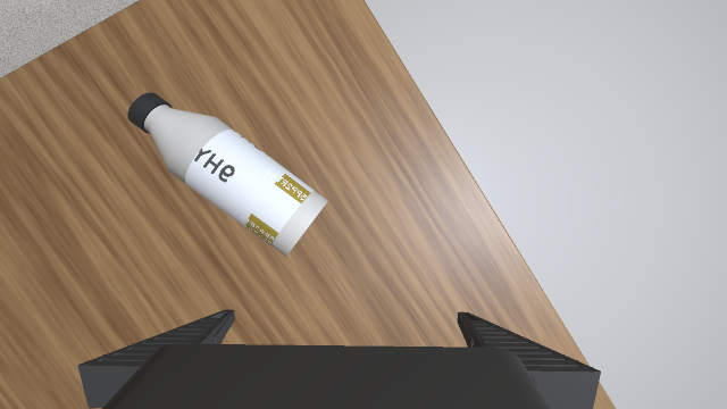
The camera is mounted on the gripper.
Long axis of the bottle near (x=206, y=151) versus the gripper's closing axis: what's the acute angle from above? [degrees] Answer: about 37 deg
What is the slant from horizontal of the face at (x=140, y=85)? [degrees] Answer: about 0 deg
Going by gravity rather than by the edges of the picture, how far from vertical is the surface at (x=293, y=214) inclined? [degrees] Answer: about 79 deg
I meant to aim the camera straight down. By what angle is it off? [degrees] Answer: about 6 deg
